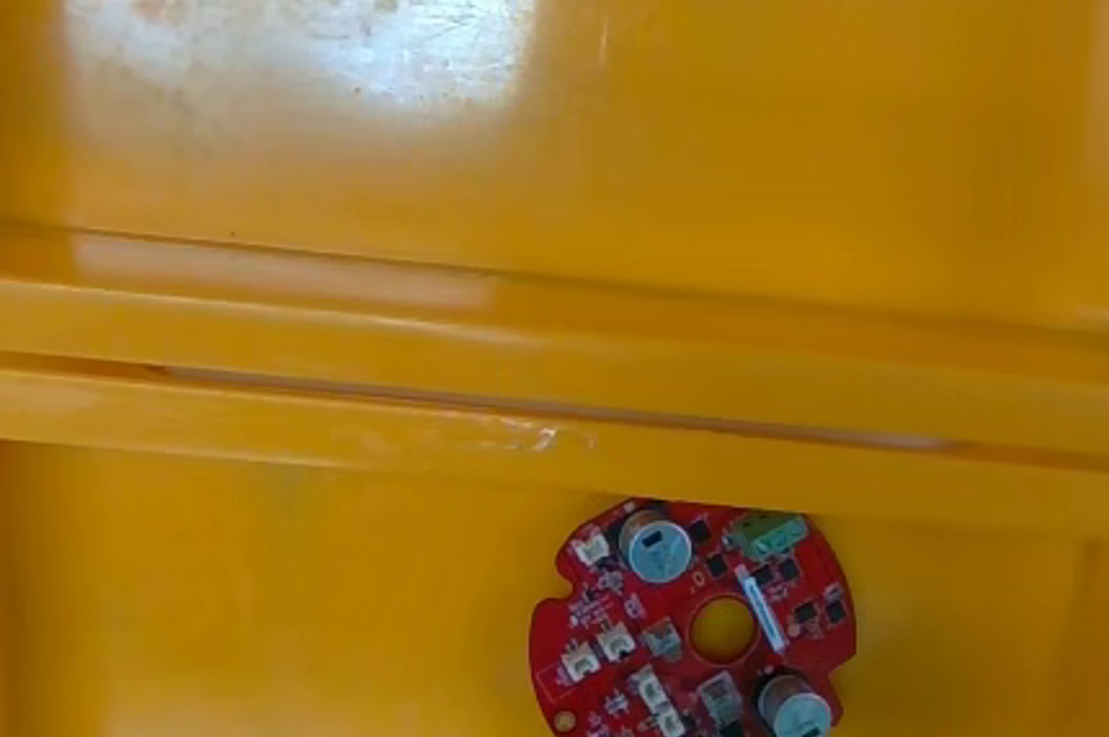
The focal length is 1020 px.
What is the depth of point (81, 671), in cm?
28.5
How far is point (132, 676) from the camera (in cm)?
28.6
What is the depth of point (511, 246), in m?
0.258
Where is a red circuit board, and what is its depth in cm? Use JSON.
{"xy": [594, 704], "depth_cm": 27.5}
